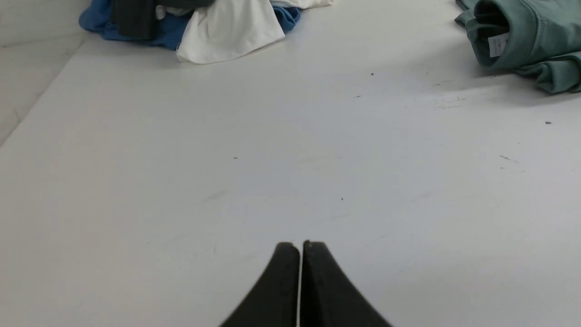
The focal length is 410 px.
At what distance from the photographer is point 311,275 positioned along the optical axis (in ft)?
0.309

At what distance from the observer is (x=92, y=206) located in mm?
353

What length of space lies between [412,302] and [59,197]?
1.022ft

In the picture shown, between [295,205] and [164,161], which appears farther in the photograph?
[164,161]

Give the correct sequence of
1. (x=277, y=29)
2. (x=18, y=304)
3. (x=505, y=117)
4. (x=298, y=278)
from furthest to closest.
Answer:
(x=277, y=29) → (x=505, y=117) → (x=18, y=304) → (x=298, y=278)

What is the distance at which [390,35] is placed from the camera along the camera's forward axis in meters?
0.520

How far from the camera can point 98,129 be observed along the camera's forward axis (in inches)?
17.72

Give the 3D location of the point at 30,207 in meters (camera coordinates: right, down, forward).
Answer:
(-0.232, 0.035, 0.364)

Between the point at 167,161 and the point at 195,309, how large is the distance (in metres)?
0.168

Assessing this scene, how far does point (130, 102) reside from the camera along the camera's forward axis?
486 millimetres

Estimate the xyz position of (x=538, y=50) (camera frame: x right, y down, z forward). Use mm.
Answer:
(226, -109, 378)

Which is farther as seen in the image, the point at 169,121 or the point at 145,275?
the point at 169,121

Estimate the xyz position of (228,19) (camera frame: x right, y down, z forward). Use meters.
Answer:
(-0.085, -0.198, 0.546)

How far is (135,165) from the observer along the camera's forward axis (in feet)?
1.279

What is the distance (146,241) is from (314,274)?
250mm

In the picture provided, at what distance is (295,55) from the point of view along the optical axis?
52.0cm

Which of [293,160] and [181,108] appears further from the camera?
[181,108]

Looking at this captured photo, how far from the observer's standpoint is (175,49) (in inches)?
23.01

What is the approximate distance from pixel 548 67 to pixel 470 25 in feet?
0.293

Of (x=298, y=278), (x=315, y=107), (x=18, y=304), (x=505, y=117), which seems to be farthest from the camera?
(x=315, y=107)

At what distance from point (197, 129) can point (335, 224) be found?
0.645 feet

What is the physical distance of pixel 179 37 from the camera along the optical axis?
0.577 metres

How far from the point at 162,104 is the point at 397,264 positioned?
329 mm
